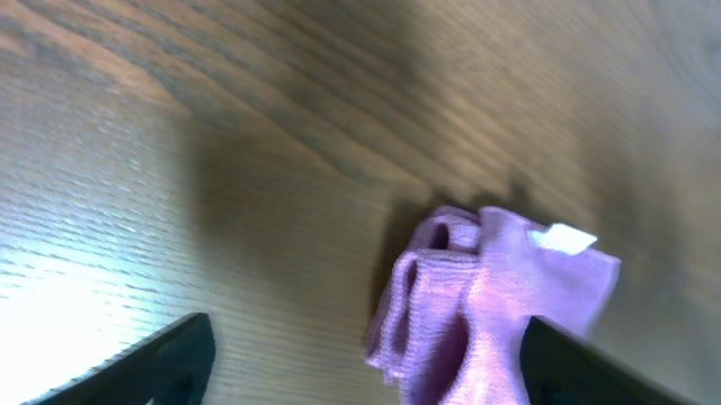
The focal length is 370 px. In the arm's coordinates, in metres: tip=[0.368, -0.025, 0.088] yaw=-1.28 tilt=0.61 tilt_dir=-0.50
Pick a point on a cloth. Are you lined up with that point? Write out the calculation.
Cloth: at (477, 280)
Where the gripper would land if lowered vertically: (273, 262)
Offset right in the picture ≈ 0.090 m
Offset up in the picture ≈ -0.007 m
Picture right, in the arm's axes = (cos(yaw), sin(yaw)) = (cos(-1.28), sin(-1.28)) = (0.287, -0.958)
Picture up, in the arm's axes = (-sin(yaw), cos(yaw)) = (0.958, 0.287)
Move = offset right · picture right + offset up · picture up = 0.090 · (0.287, -0.958) + (-0.007) · (0.958, 0.287) = (0.019, -0.088) m
New position = tip + move = (0.368, -0.025) + (0.019, -0.088) = (0.387, -0.113) m
Distance to move = √(0.019² + (-0.088)²) = 0.090 m
Lined up (within 0.02 m)? 0.090 ≥ 0.02, so no
